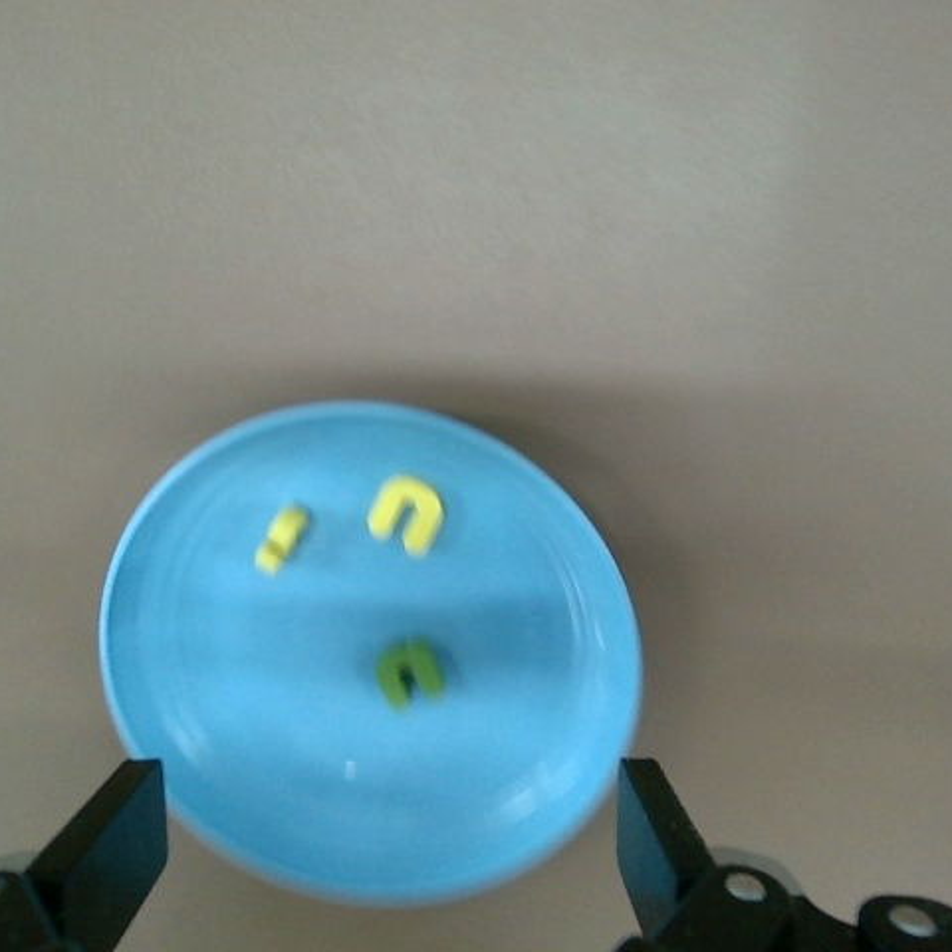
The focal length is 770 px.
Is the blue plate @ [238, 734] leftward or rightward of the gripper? Should be left.
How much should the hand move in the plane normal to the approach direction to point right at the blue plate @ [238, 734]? Shift 7.2 centimeters left and 5.1 centimeters down.
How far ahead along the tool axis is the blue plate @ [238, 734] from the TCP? I'd say 14.0 centimeters.
